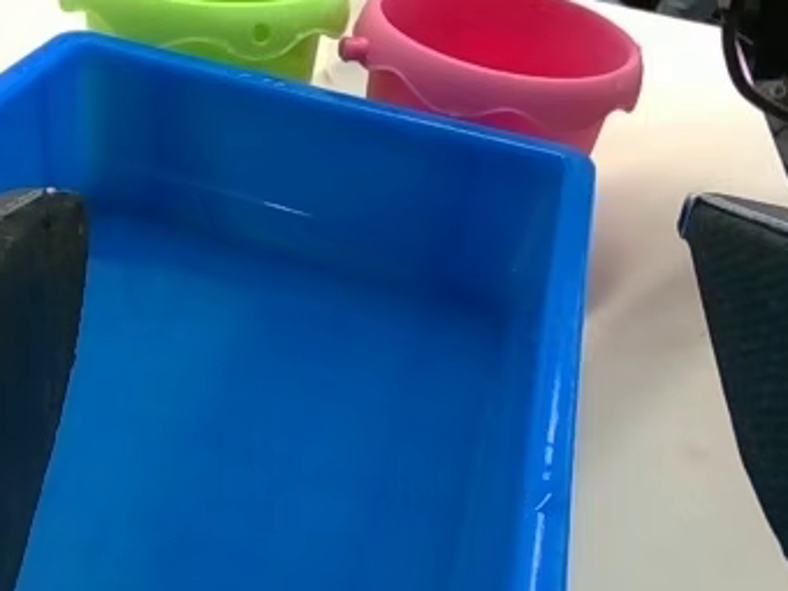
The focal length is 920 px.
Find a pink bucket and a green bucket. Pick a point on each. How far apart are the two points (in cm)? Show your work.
Pink bucket: pixel (552, 47), depth ~ 36.7 cm
Green bucket: pixel (253, 12), depth ~ 33.5 cm
Gap across the image ~ 11.7 cm
Depth gap = 36.7 - 33.5 = 3.2 cm
Distance = sqrt(gap across the image**2 + depth gap**2) = sqrt(11.7**2 + 3.2**2) = 12.1 cm
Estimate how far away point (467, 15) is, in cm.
38.7
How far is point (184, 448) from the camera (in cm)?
26.1
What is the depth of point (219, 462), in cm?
25.8
